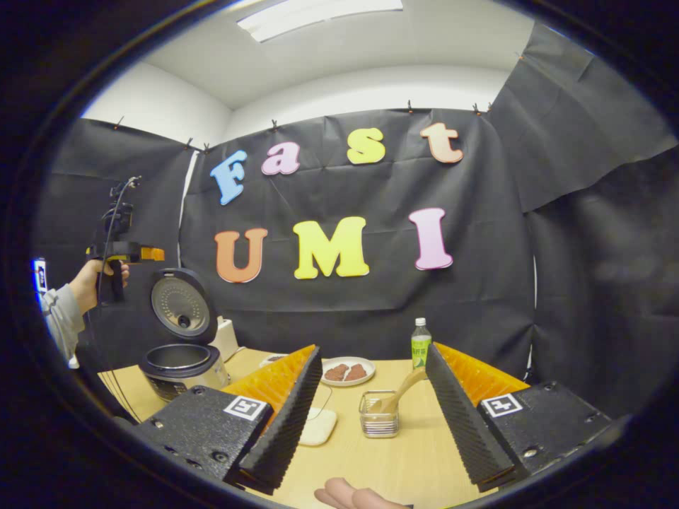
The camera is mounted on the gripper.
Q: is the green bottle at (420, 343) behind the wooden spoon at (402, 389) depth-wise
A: yes
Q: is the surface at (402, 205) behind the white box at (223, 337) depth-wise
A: yes
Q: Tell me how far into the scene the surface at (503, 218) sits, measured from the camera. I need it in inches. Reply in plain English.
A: The surface at (503, 218) lies at roughly 33 inches from the camera.
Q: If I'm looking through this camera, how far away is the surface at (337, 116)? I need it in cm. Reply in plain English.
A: The surface at (337, 116) sits 112 centimeters from the camera.
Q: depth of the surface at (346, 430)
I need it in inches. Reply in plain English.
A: The camera sees the surface at (346, 430) at a depth of 14 inches.
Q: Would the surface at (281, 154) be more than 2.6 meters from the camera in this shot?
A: no
